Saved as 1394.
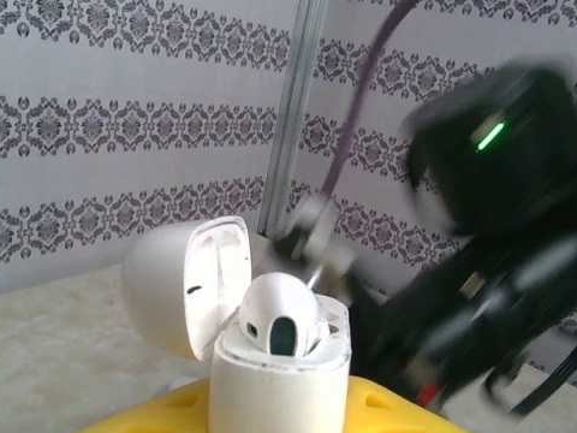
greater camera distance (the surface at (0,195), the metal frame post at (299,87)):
The metal frame post at (299,87).
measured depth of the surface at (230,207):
34.9in.
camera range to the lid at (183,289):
2.7in.
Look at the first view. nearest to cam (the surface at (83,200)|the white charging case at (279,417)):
The white charging case at (279,417).
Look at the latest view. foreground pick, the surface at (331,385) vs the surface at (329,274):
The surface at (331,385).
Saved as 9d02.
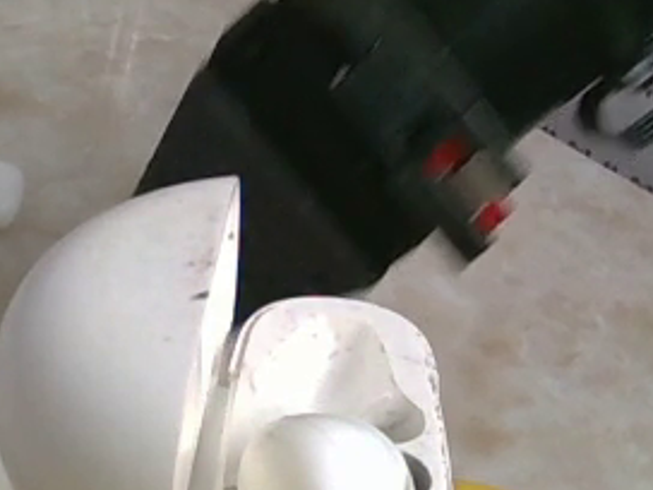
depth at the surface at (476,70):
7.7in.
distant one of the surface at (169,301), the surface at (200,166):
The surface at (200,166).
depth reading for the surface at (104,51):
24.6in.
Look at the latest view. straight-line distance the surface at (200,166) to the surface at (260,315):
4.3in.
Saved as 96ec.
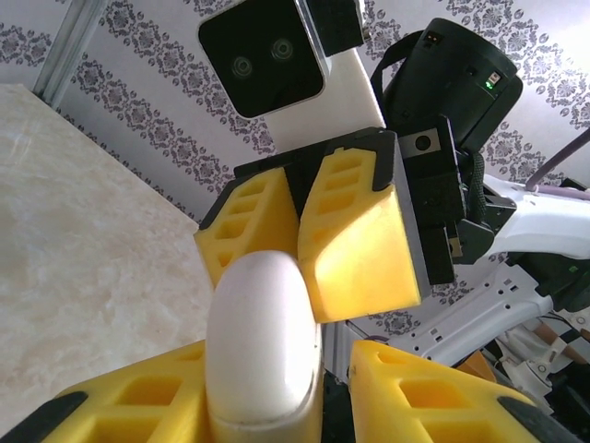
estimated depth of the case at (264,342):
2.5in.
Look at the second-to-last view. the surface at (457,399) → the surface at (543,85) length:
11.5in.
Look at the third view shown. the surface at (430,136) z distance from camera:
5.8in.
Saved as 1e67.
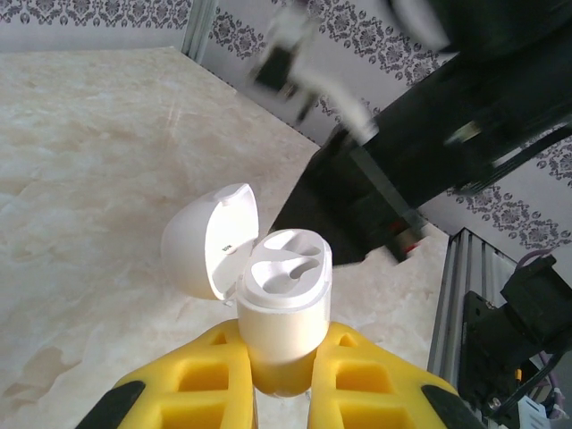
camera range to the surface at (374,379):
2.8in.
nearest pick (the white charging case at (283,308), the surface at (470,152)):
The white charging case at (283,308).
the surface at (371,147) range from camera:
7.2in.
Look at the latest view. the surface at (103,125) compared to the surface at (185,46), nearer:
The surface at (103,125).
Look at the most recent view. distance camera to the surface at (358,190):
6.7in.
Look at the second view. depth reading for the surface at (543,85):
7.9in.
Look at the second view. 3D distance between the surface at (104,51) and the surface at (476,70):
18.7in.
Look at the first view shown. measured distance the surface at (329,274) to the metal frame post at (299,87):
26.9in.
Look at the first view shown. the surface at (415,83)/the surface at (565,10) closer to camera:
The surface at (565,10).
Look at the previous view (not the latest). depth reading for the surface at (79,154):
24.9in.
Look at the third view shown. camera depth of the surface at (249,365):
2.4in.
